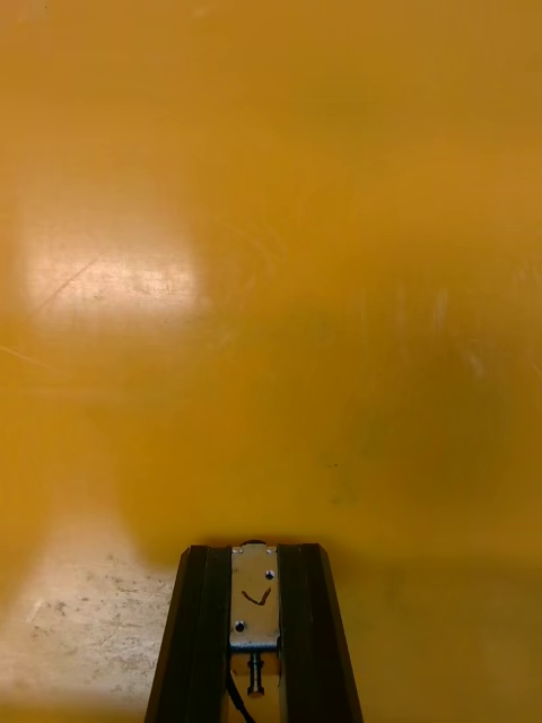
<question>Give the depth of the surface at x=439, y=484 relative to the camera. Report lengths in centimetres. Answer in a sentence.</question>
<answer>In camera coordinates, the surface at x=439, y=484 has a depth of 9.8 centimeters.</answer>
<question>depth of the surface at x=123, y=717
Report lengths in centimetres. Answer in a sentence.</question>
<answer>The surface at x=123, y=717 sits 10.7 centimeters from the camera.</answer>
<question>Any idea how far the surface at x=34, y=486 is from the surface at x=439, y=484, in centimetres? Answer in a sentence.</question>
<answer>Between the surface at x=34, y=486 and the surface at x=439, y=484, the distance is 9.2 centimeters.</answer>
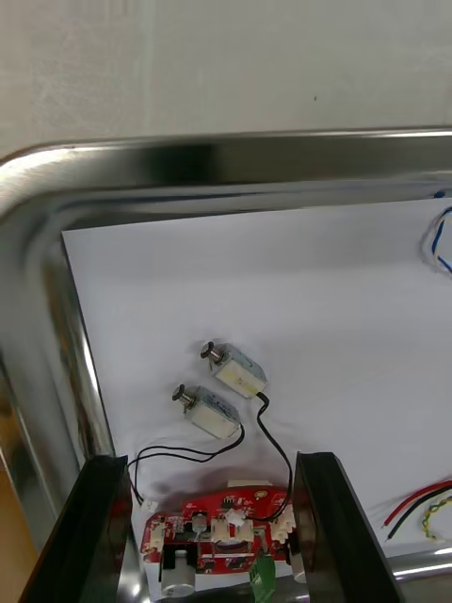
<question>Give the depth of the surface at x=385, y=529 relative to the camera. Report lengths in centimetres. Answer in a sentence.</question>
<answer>In camera coordinates, the surface at x=385, y=529 has a depth of 20.4 centimeters.</answer>
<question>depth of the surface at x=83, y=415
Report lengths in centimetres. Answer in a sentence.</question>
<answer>The surface at x=83, y=415 sits 14.2 centimeters from the camera.</answer>
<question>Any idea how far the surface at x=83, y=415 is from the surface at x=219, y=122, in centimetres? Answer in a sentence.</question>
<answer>Between the surface at x=83, y=415 and the surface at x=219, y=122, the distance is 11.7 centimeters.</answer>
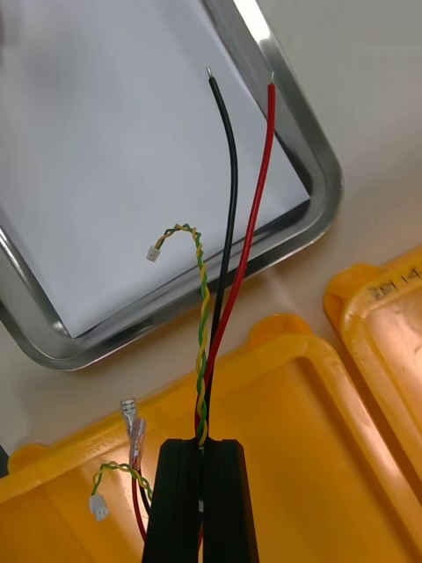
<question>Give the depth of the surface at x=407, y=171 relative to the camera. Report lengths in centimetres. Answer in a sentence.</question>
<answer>In camera coordinates, the surface at x=407, y=171 has a depth of 23.9 centimeters.</answer>
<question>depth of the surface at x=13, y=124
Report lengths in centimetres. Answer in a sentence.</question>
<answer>The surface at x=13, y=124 sits 25.3 centimeters from the camera.</answer>
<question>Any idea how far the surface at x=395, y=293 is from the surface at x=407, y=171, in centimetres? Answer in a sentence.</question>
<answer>Between the surface at x=395, y=293 and the surface at x=407, y=171, the distance is 10.4 centimeters.</answer>
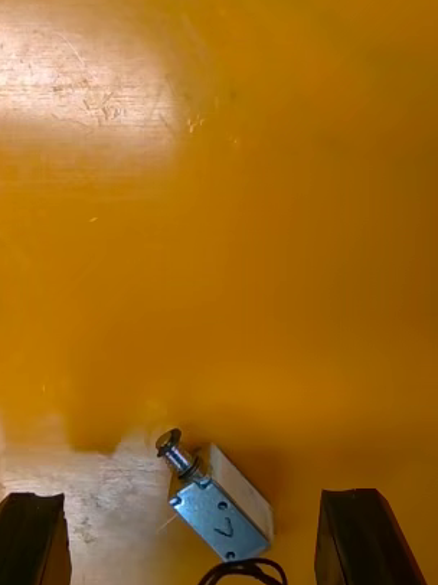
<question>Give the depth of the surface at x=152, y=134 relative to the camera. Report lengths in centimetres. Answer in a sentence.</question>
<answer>In camera coordinates, the surface at x=152, y=134 has a depth of 9.8 centimeters.</answer>
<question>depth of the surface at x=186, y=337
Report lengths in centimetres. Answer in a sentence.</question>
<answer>The surface at x=186, y=337 sits 11.0 centimeters from the camera.</answer>
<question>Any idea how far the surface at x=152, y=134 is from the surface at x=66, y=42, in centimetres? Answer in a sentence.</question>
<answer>Between the surface at x=152, y=134 and the surface at x=66, y=42, the distance is 2.1 centimeters.</answer>
